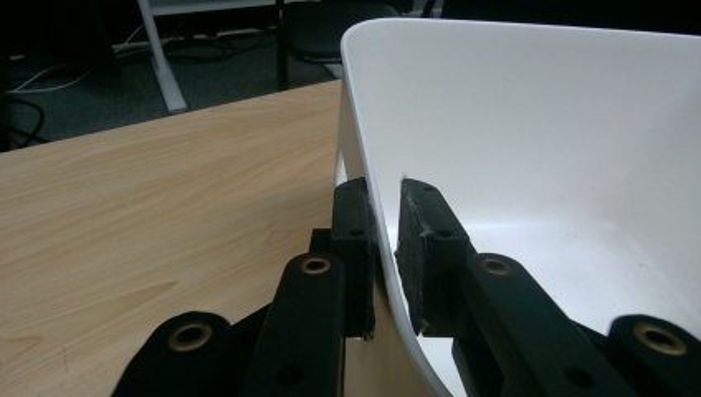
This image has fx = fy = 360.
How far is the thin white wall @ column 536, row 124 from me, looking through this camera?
Its depth is about 0.235 meters.
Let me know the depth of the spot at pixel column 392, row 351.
It's 0.074 meters away.
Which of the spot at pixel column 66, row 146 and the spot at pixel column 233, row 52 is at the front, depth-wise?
Closer: the spot at pixel column 66, row 146
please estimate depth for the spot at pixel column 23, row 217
Close to 0.259 meters.
